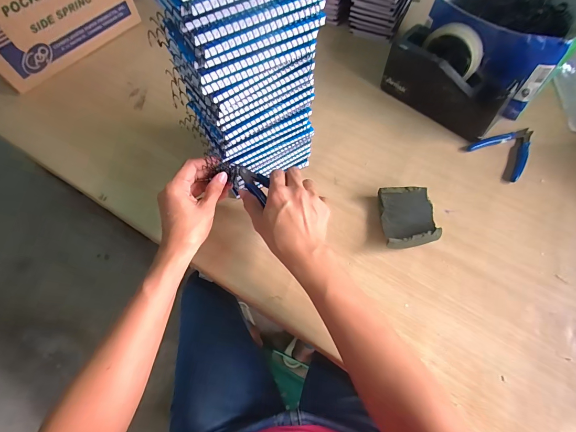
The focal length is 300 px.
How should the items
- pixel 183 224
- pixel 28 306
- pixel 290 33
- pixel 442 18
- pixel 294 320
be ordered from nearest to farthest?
1. pixel 290 33
2. pixel 183 224
3. pixel 294 320
4. pixel 442 18
5. pixel 28 306

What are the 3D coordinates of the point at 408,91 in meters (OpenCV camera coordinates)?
(0.226, -0.233, 0.569)

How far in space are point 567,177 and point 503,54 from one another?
227 mm

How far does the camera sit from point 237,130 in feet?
1.197

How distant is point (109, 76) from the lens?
0.657 meters

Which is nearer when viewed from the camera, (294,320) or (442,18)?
(294,320)

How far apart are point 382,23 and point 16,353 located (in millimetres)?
1868

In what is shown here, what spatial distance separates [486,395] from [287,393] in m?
0.355

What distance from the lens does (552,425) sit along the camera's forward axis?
0.348m

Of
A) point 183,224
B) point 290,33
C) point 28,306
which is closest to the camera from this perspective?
point 290,33

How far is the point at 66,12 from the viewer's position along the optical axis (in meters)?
0.619

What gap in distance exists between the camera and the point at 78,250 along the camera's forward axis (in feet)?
5.059

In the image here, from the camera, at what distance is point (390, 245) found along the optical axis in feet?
1.378

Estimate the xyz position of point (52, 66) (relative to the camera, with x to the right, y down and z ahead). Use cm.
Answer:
(-49.8, -31.6, 64.3)

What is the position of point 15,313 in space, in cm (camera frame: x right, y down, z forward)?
(-126.5, 45.2, 141.2)

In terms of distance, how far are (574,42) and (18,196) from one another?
7.594 ft

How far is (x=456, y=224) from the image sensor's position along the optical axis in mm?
464

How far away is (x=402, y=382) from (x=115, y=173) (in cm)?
52.7

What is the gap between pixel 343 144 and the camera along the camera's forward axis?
1.783ft

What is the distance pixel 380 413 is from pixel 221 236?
0.995ft

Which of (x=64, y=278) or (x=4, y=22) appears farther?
(x=64, y=278)

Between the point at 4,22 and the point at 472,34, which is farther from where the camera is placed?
the point at 4,22

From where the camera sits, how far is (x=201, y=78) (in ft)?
0.938
